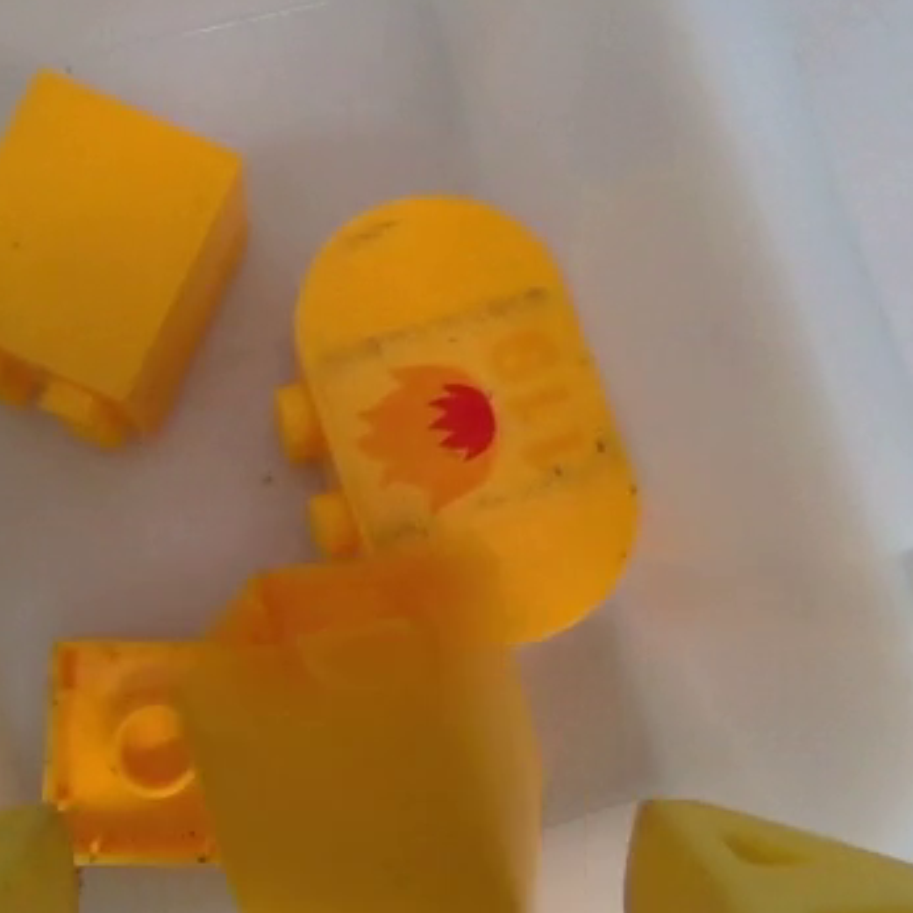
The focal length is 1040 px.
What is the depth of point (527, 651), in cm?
16.7
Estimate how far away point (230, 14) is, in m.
0.170
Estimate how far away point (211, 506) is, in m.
0.169
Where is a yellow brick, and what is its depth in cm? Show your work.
Position in the image: (96, 248)
Endpoints: (22, 403), (152, 118)
Size in pixels = √((152 − 22)² + (403 − 118)²) = 313 px
Physical size ≈ 4.6 cm
Distance = focal length × physical size ÷ size in pixels = 1040 × 4.6 ÷ 313 = 15.3 cm
